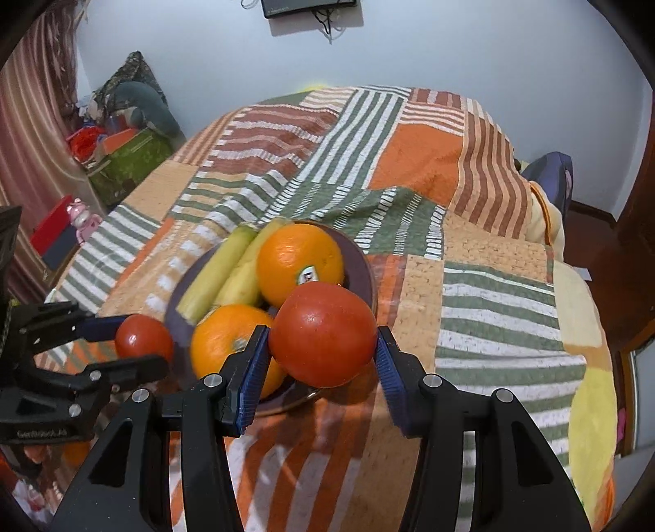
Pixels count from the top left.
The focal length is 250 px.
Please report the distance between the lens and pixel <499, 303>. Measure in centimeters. 16.9 cm
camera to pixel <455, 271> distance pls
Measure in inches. 7.8 in
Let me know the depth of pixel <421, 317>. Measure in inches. 6.9 in
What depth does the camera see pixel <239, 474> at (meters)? 0.113 m
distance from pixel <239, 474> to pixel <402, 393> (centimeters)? 12.2 cm
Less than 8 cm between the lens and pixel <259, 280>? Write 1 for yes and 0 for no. 0
